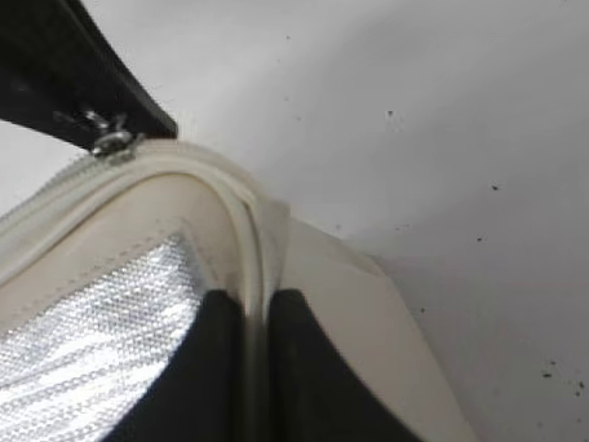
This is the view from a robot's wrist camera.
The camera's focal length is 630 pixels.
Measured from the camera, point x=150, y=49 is 12.4 inches away.
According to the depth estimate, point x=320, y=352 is 3.7 inches from the camera.
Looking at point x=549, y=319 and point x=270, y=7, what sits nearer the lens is point x=549, y=319.
